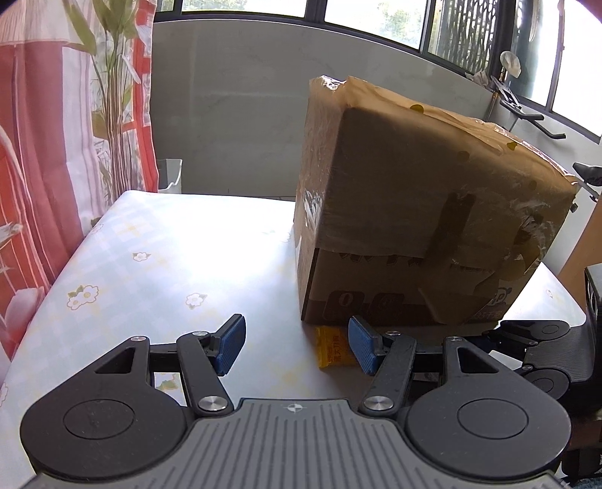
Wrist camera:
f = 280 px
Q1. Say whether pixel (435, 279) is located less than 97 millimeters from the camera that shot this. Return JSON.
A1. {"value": false}

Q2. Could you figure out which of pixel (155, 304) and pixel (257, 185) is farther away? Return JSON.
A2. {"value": "pixel (257, 185)"}

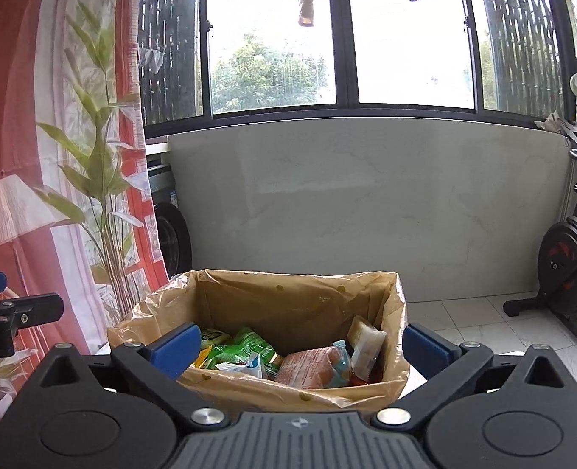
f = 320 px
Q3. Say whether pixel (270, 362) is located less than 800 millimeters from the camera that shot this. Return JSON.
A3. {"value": true}

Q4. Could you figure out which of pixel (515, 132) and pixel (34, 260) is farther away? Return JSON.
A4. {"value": "pixel (515, 132)"}

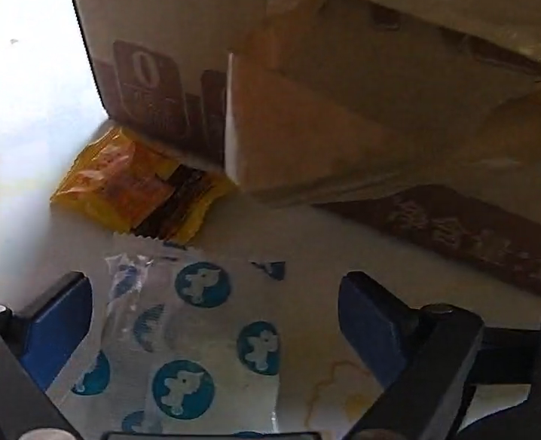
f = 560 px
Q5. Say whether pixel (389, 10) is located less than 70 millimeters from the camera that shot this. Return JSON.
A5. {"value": false}

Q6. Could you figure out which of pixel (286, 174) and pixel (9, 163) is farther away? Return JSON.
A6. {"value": "pixel (9, 163)"}

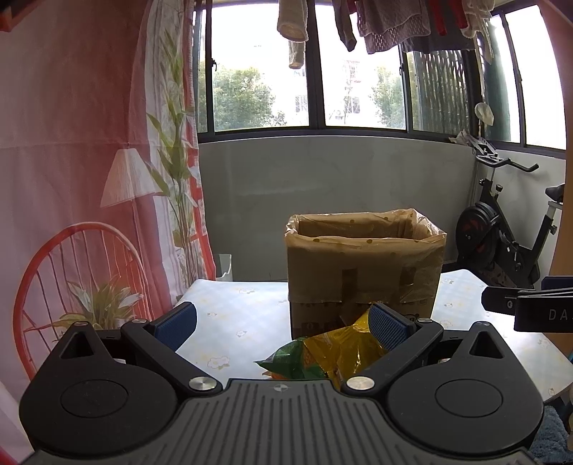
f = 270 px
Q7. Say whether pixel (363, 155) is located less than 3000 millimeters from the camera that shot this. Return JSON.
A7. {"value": true}

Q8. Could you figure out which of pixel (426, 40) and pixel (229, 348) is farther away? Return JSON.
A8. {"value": "pixel (426, 40)"}

